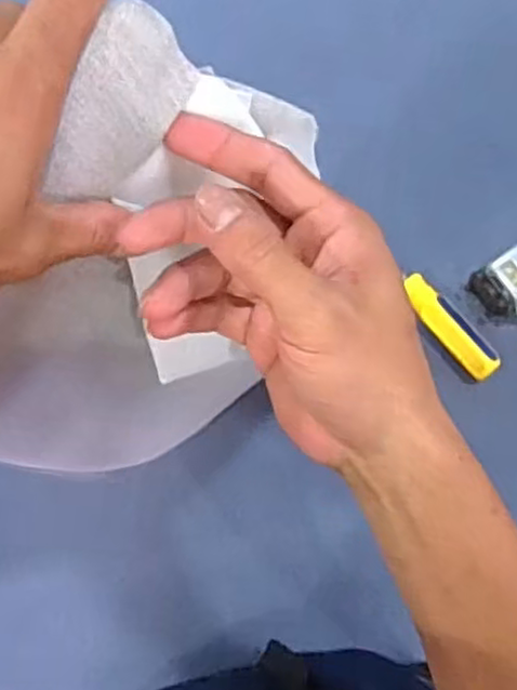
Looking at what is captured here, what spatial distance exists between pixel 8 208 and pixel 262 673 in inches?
17.65

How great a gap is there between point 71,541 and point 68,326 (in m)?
0.389

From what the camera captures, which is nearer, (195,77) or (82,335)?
(195,77)

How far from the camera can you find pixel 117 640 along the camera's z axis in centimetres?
65.1

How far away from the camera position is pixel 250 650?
2.109ft

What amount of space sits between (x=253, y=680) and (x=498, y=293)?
0.387 metres

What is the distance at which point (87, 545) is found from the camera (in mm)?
673

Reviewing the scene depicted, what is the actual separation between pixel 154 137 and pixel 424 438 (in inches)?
6.04

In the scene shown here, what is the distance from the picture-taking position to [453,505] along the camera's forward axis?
11.22 inches

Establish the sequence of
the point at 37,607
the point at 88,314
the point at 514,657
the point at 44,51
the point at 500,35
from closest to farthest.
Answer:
the point at 44,51, the point at 514,657, the point at 88,314, the point at 37,607, the point at 500,35

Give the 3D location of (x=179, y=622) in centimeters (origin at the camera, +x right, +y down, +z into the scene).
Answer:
(-6.9, 24.3, 65.3)

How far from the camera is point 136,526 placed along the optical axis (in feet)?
2.199

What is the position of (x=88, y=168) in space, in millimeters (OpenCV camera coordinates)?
(-63, -65, 291)

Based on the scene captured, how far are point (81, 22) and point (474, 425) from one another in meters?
0.564

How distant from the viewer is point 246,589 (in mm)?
655

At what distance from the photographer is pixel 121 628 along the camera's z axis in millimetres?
653

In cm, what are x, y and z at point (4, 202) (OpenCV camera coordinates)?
(-8.0, -4.4, 24.6)

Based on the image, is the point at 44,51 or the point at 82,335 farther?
the point at 82,335

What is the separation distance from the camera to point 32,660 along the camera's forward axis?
657 millimetres

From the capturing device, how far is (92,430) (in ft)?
1.444

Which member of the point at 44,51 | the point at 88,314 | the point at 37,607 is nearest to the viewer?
the point at 44,51

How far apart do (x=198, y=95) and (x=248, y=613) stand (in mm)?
479
